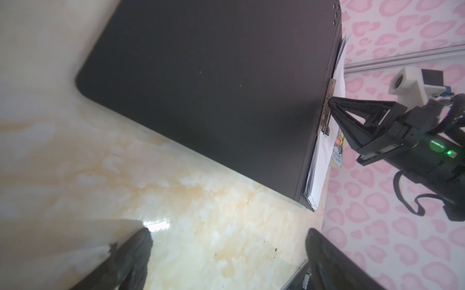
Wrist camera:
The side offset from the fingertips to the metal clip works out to 176 mm right.
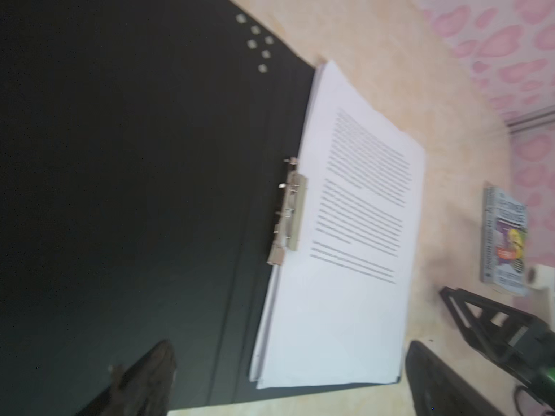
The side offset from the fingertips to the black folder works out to 106 mm left.
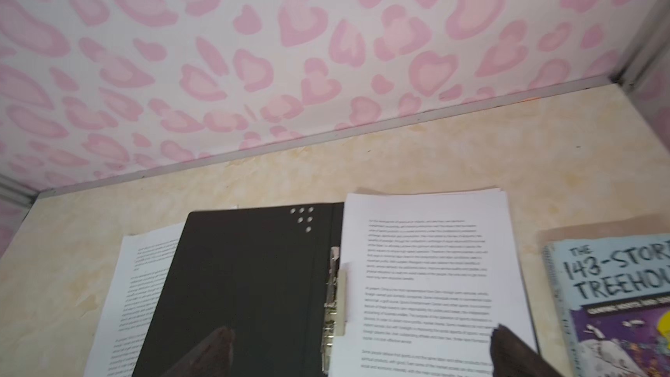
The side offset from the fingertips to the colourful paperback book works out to 271 mm right.
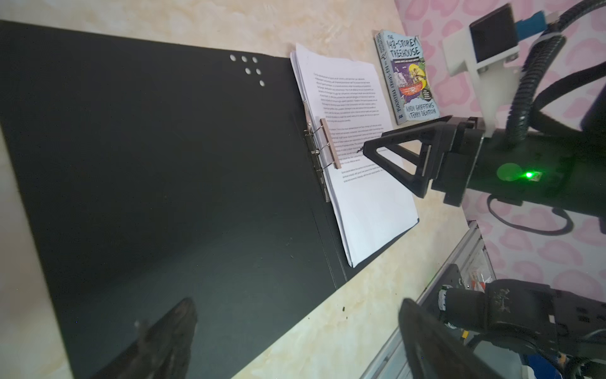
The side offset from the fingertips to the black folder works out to 106 mm left.
